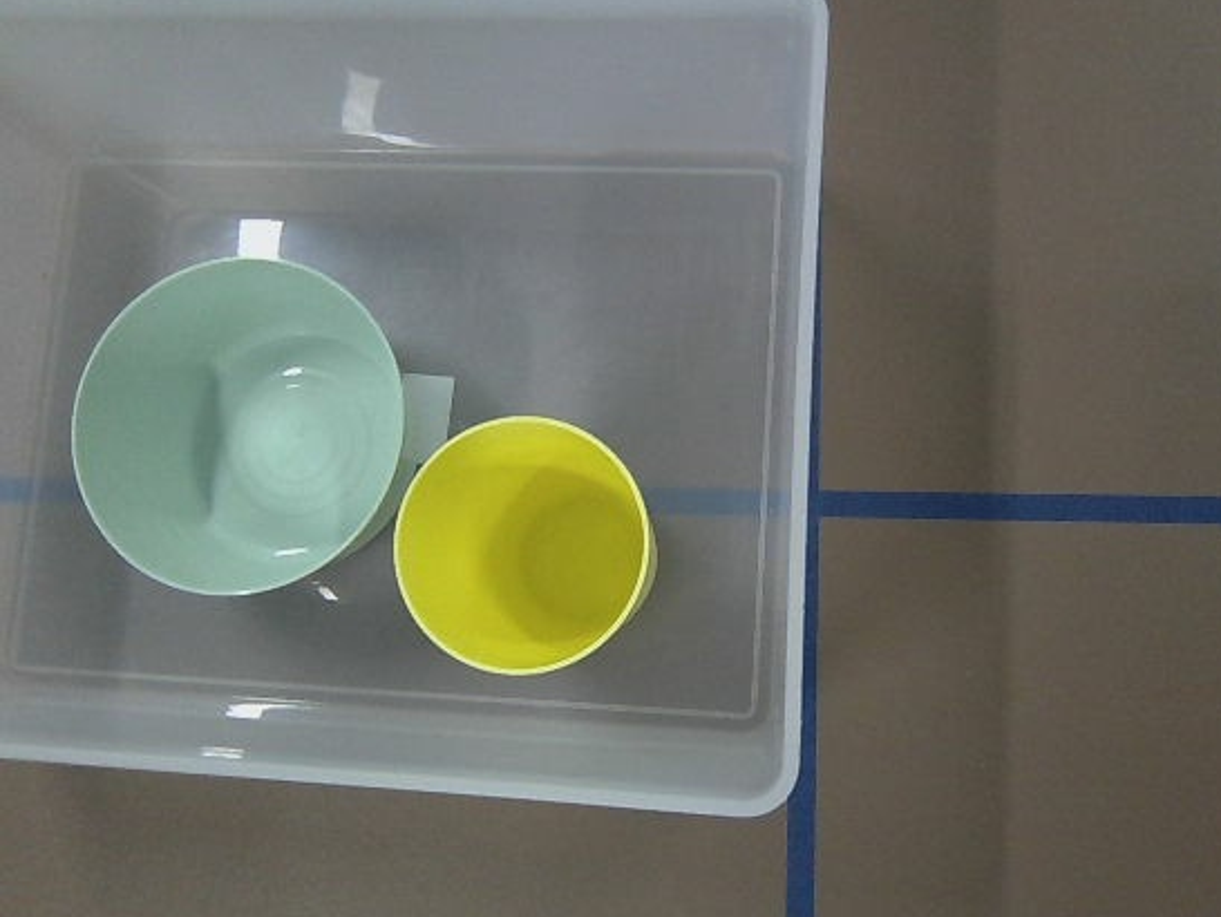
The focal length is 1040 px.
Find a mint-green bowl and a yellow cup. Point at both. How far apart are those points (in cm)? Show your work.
Mint-green bowl: at (240, 396), depth: about 40.2 cm
Yellow cup: at (524, 544), depth: about 37.8 cm
Difference in the image plane: about 12.7 cm
Depth difference = 40.2 - 37.8 = 2.4 cm
Straight-line distance = sqrt(difference in the image plane^2 + depth difference^2) = sqrt(12.7^2 + 2.4^2) = 12.9 cm
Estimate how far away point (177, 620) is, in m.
0.392
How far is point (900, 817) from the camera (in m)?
0.363
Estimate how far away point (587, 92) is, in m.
0.367
